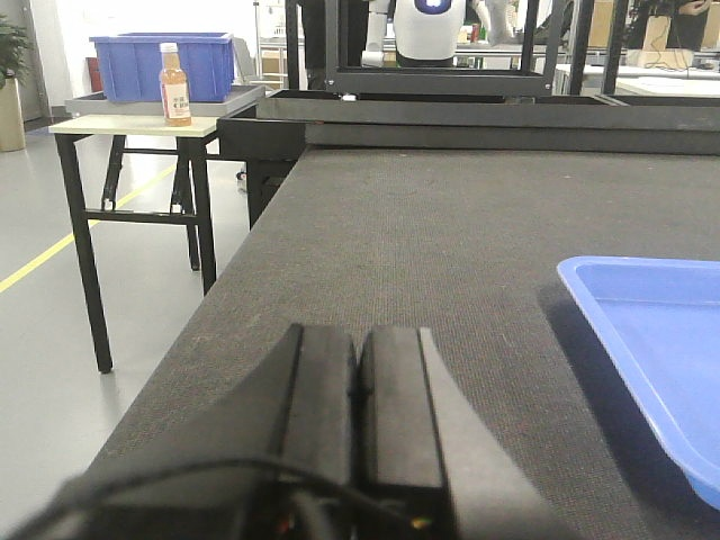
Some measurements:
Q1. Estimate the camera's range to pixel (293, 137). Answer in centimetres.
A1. ~118.5 centimetres

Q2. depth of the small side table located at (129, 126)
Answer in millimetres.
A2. ~1260 millimetres

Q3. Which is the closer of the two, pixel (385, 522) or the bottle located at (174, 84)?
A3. Pixel (385, 522)

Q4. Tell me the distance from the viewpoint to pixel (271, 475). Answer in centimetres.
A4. ~6.8 centimetres

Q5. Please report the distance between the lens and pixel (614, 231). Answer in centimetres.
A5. ~62.6 centimetres

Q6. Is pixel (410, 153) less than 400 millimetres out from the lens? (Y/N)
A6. N

